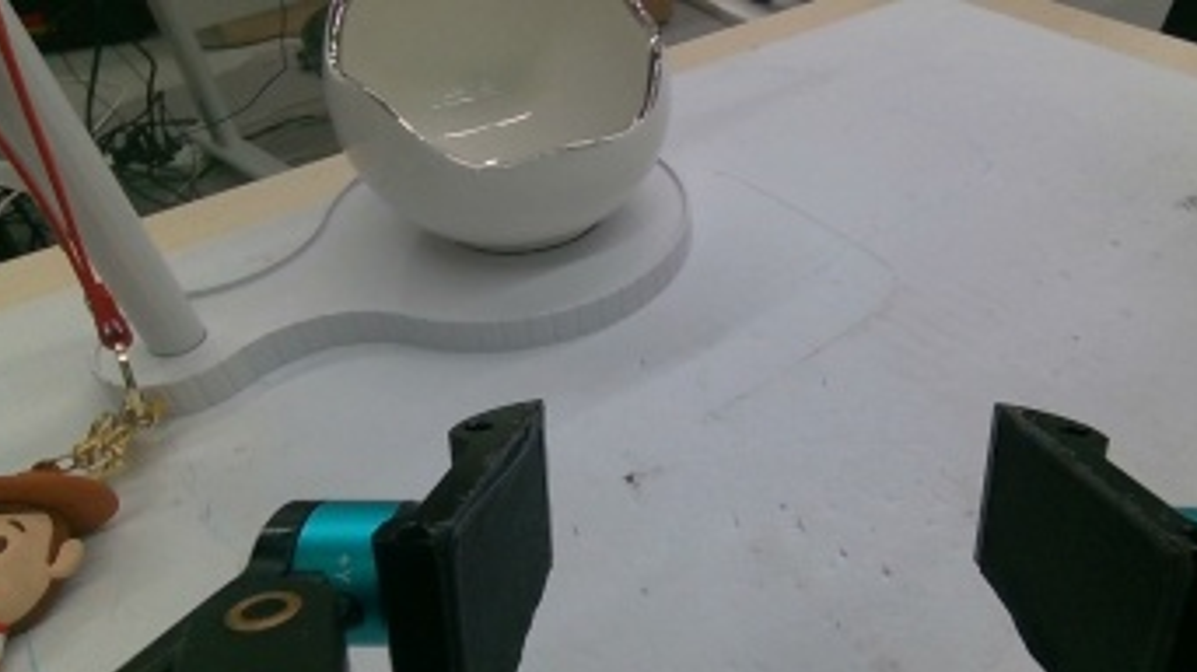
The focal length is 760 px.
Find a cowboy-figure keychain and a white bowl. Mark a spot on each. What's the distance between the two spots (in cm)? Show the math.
Cowboy-figure keychain: at (40, 505), depth ~ 22.2 cm
White bowl: at (495, 96), depth ~ 35.2 cm
Difference across the image ~ 20.3 cm
Depth difference = 35.2 - 22.2 = 13.0 cm
Total distance = sqrt(difference across the image**2 + depth difference**2) = sqrt(20.3**2 + 13.0**2) = 24.1 cm
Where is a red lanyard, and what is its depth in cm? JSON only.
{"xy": [113, 330], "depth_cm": 23.6}
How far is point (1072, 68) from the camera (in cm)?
50.2
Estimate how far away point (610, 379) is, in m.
0.293
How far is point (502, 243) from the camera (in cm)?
30.8
